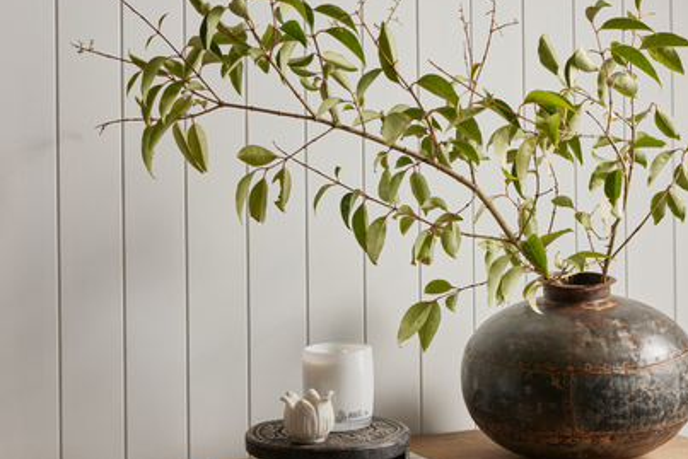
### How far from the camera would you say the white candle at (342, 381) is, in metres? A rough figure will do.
~1.6 meters

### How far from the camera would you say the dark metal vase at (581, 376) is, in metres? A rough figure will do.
~1.5 meters

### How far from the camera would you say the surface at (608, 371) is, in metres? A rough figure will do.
~1.5 meters

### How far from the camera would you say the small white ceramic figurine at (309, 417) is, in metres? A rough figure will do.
~1.5 meters

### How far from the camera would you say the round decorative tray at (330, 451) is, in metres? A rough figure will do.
~1.5 meters

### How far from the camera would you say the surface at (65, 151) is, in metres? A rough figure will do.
~1.6 meters

